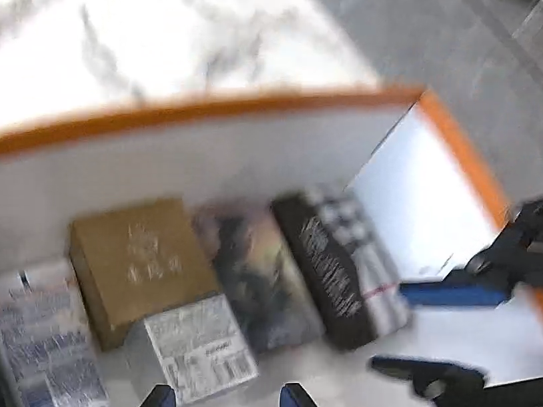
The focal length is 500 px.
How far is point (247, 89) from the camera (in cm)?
38.2
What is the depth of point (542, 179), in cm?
128.2
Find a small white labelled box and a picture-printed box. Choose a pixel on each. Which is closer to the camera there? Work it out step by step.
Small white labelled box: at (204, 350), depth ≈ 22.2 cm
Picture-printed box: at (261, 287), depth ≈ 27.4 cm
Comparison: 22.2 < 27.4
Closer to the camera: small white labelled box
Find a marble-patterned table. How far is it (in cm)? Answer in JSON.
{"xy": [94, 27], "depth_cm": 36.3}
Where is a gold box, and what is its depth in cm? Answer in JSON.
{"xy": [142, 270], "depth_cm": 23.2}
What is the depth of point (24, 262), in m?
0.252
